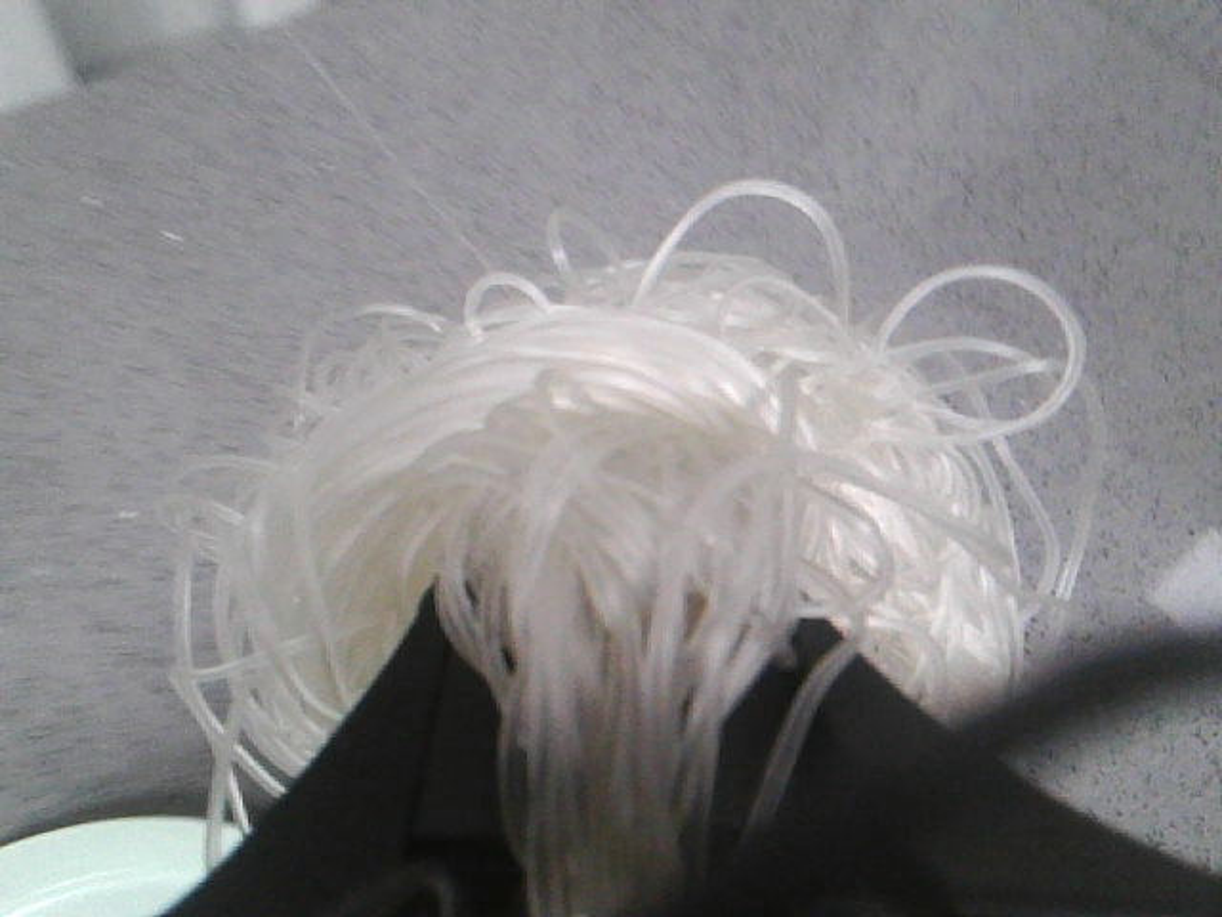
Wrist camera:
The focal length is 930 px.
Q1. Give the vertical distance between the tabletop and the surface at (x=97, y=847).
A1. approx. 2.5 cm

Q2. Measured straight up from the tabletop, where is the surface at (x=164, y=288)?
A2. approx. 0.0 cm

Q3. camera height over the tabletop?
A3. approx. 30.2 cm

